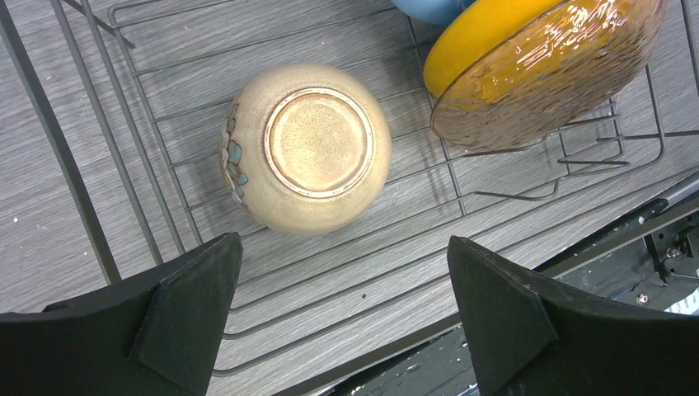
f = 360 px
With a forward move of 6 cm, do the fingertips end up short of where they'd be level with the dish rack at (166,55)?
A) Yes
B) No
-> A
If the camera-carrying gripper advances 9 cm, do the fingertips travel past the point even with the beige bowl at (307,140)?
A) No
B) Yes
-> B
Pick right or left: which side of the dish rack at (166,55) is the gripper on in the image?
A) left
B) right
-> B
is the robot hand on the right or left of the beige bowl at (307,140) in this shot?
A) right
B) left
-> A
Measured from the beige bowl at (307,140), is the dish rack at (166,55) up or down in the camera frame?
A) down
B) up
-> B
